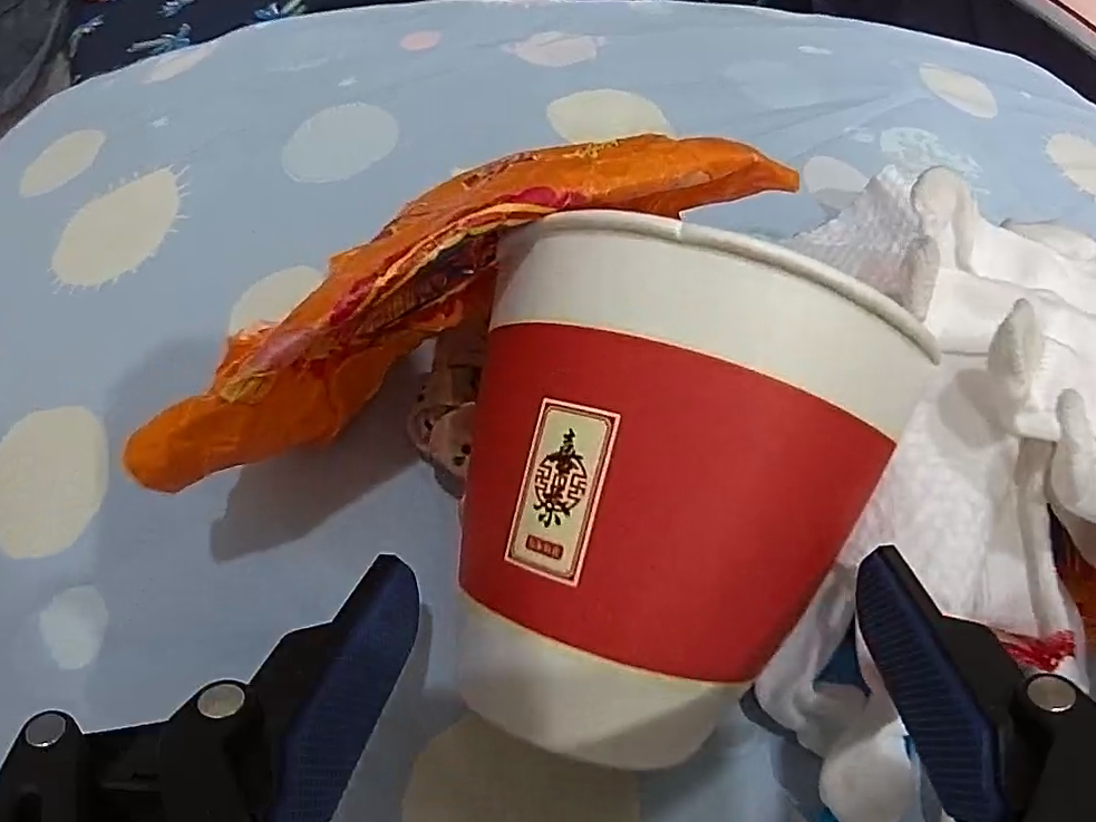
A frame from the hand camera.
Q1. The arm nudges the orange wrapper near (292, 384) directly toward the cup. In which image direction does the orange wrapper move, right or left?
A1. Right.

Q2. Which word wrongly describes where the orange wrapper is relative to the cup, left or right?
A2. Right.

